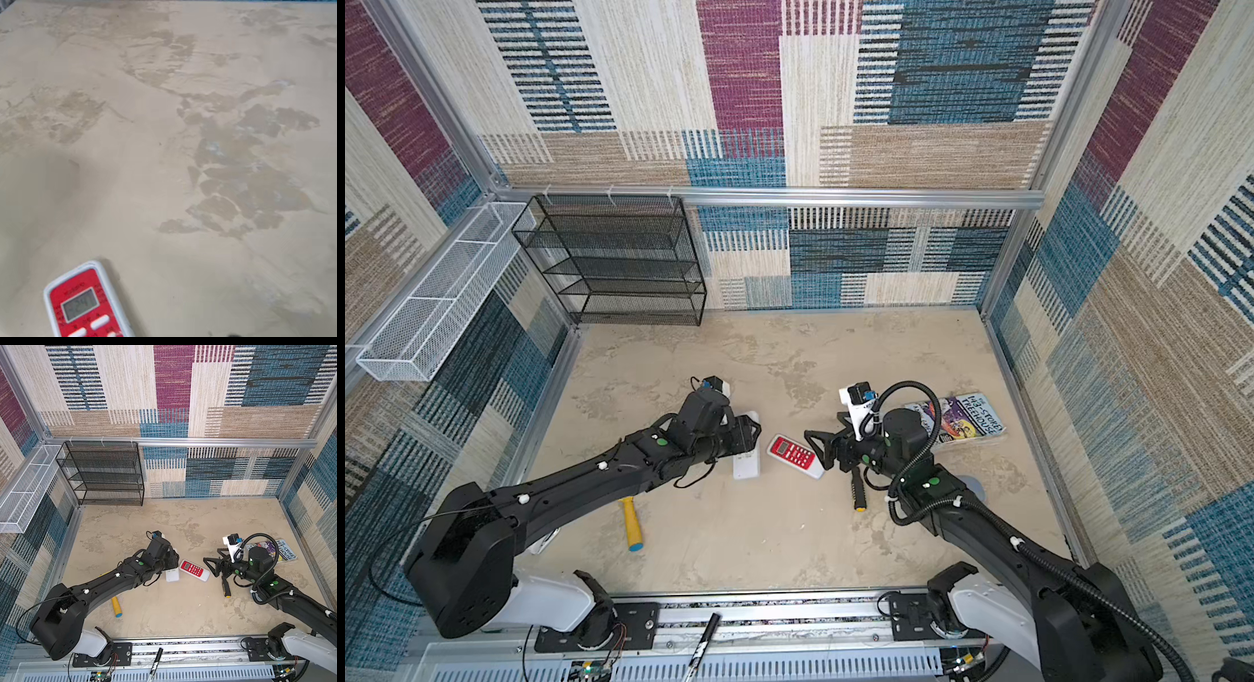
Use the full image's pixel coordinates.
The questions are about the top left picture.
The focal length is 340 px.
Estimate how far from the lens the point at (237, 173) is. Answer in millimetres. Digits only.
333

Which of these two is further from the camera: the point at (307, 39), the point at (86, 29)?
point at (86, 29)

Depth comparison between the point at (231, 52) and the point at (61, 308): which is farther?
point at (231, 52)

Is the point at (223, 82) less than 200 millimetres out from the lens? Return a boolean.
false

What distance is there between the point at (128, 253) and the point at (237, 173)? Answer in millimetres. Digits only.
119

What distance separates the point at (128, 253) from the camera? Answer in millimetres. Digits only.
293

